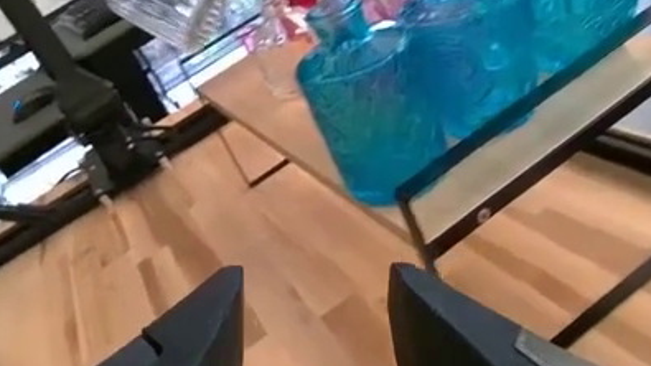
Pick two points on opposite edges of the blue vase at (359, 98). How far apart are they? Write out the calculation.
Real size ≈ 5.3 cm
Endpoints: (316, 118), (414, 75)
Size in the image = √((414 − 316)² + (118 − 75)²) = 107 px
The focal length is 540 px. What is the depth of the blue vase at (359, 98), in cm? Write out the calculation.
Depth = focal length × real size / size in the image = 540 × 5.3 / 107 = 26.7 cm
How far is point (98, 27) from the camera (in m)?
1.203
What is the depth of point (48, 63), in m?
0.723
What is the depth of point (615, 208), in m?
0.412
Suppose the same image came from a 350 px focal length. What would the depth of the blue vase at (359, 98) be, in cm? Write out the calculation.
Depth = focal length × real size / size in the image = 350 × 5.3 / 107 = 17.3 cm
